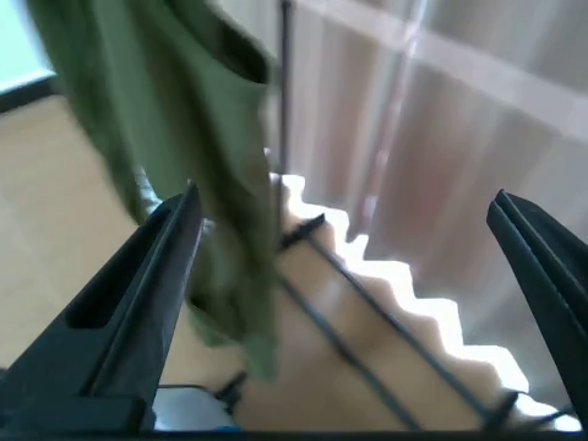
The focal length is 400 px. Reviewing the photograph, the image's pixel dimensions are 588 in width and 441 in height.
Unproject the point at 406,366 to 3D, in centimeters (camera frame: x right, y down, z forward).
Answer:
(28.3, 37.0, 98.6)

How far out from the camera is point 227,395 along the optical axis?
0.976 metres

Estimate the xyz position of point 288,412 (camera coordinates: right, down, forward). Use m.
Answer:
(-0.012, 0.457, 0.947)

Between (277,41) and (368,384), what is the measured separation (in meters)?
0.841

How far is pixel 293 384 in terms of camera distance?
0.981 m

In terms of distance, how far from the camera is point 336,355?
101.3cm

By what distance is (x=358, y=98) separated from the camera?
81.8 centimetres

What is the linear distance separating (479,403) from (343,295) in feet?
1.387

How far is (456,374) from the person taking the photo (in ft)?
3.177

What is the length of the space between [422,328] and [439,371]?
4.55 inches

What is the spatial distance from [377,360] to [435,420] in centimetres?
18.7

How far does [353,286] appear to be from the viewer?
3.654 feet

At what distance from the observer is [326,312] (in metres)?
1.077

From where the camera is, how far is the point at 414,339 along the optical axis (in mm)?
1021

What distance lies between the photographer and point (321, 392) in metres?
0.966

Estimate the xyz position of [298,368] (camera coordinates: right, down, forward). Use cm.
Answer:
(1.2, 37.2, 100.1)
